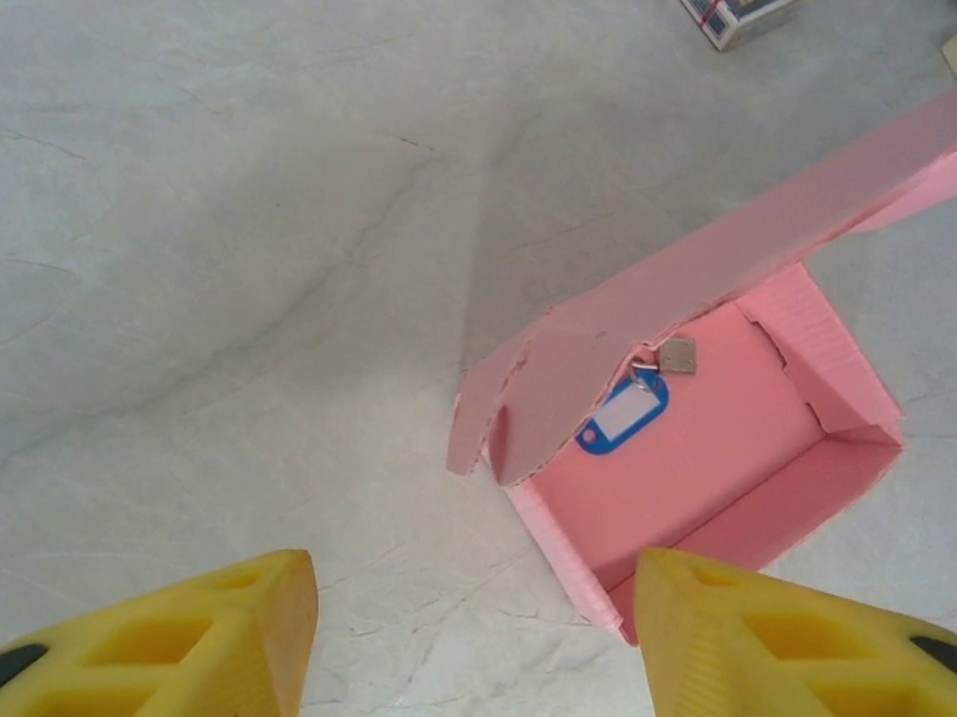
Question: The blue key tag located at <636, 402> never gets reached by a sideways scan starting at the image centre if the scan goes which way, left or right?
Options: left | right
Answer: left

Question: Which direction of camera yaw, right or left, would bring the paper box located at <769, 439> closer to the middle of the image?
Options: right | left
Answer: right

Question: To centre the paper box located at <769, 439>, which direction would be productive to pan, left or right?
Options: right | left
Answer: right

